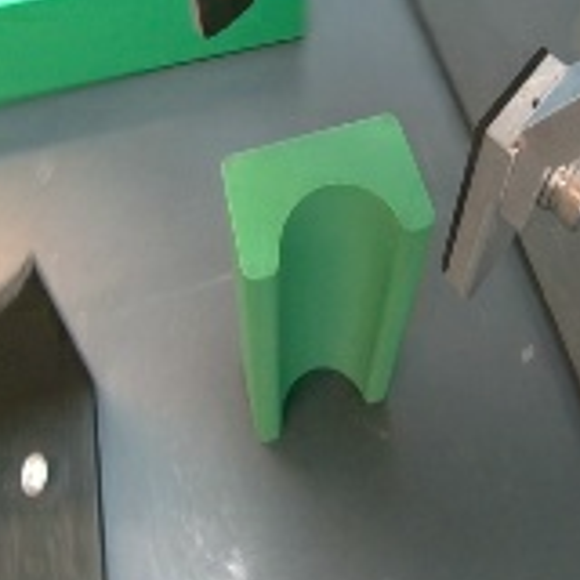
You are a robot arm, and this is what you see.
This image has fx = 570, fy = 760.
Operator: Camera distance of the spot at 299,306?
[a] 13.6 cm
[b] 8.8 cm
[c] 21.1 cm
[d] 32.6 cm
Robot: c
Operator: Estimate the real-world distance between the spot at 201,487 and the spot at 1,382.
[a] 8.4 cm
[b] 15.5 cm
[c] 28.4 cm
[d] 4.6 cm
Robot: a
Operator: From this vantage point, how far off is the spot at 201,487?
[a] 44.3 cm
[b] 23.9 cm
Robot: b
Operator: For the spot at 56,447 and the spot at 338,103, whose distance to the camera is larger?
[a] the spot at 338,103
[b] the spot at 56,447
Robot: a
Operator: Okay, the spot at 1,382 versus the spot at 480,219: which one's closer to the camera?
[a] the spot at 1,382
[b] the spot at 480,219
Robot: b
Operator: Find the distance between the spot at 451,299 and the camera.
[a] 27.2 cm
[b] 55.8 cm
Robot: a
